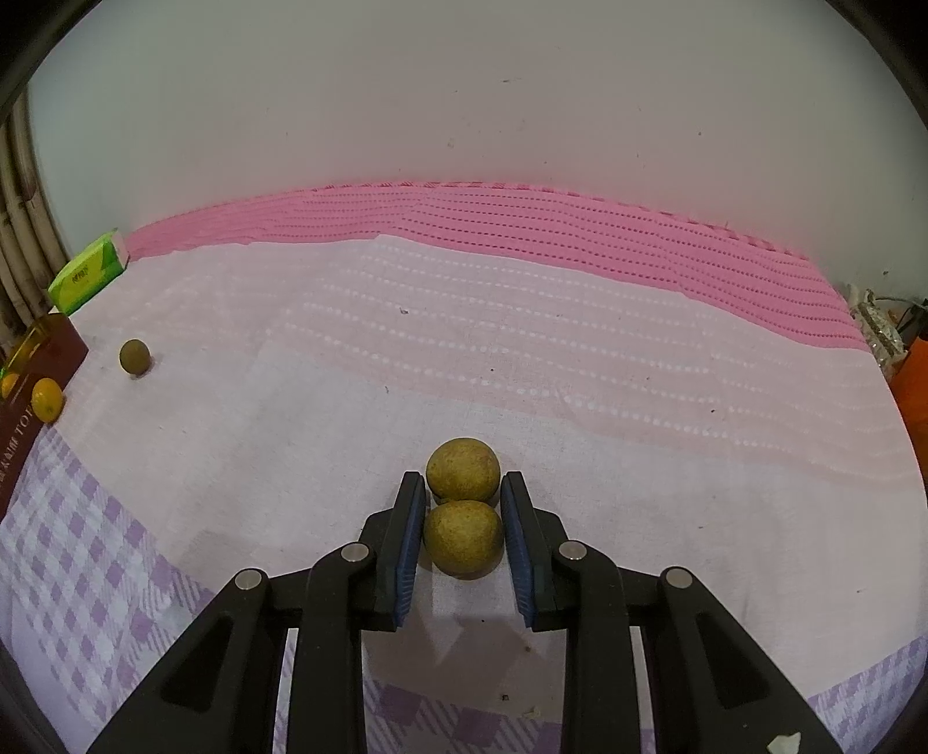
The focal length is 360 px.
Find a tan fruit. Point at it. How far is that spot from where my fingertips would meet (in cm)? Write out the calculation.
Where the fingertips would meet: at (464, 492), depth ≈ 12.9 cm
Tan fruit: at (462, 470), depth ≈ 10.8 cm
Forward = object depth − fingertip depth = 10.8 − 12.9 = -2.1 cm
Right of the fingertips ≈ -0.1 cm
Down from the fingertips ≈ -1.3 cm
Straight-line distance = √(forward² + right² + down²) = √((-2.1)² + (-0.1)² + (-1.3)²) = 2.5 cm
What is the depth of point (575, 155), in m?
0.287
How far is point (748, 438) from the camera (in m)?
0.136
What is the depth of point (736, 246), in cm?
25.4
